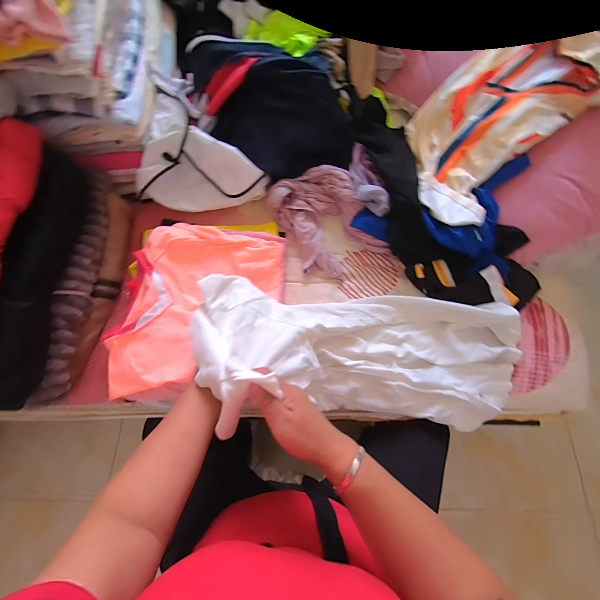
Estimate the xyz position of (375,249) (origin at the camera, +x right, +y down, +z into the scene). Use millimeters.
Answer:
(175, -117, 627)

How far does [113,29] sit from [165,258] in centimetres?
46.2

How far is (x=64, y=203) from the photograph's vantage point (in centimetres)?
50.8

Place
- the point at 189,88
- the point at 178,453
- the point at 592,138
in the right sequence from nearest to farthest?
the point at 178,453, the point at 592,138, the point at 189,88

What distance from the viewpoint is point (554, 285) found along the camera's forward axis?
595 millimetres

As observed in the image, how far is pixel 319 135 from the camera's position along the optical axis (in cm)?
60.9

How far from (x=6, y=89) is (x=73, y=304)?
0.379 meters

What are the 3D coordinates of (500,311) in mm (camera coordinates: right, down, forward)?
(393, 23, 529)

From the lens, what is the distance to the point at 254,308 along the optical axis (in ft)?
1.591

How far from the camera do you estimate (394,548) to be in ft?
0.853

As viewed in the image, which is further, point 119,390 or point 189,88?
point 189,88

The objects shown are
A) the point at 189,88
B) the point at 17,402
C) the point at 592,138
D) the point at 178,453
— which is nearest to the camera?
the point at 178,453

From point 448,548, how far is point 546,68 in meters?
0.817

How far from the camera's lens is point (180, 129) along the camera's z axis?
1.961 ft

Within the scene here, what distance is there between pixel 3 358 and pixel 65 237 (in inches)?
9.12

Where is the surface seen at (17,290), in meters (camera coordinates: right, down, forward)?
(-0.452, -0.015, 0.431)

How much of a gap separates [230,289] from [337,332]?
217 millimetres

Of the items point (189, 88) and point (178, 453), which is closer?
point (178, 453)

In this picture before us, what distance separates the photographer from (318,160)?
0.644m

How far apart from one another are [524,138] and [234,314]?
63.9 cm

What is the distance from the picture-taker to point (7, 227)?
0.431 m

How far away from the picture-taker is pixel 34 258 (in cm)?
46.3

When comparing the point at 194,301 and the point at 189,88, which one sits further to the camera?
the point at 189,88
